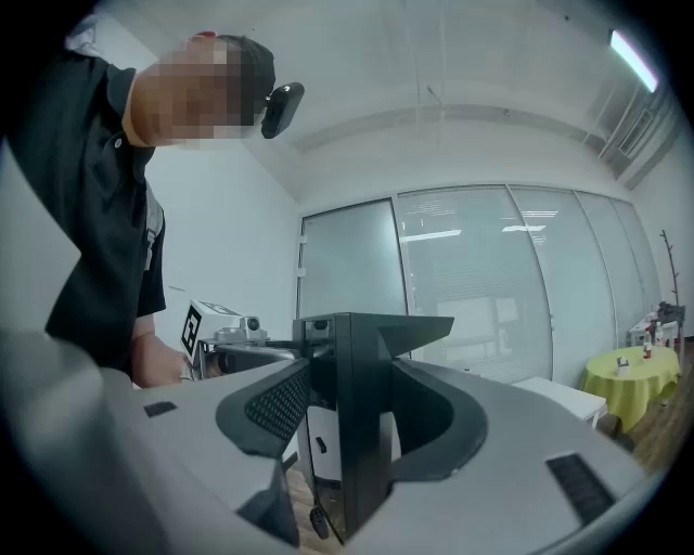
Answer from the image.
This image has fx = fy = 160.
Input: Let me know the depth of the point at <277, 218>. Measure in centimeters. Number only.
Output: 128.1
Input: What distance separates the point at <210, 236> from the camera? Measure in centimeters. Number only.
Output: 72.7
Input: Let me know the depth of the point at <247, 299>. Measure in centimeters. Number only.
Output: 93.2
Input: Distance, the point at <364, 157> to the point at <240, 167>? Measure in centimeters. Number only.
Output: 128.1
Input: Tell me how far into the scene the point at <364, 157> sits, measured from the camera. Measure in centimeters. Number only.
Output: 157.8
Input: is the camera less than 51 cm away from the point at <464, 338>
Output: no
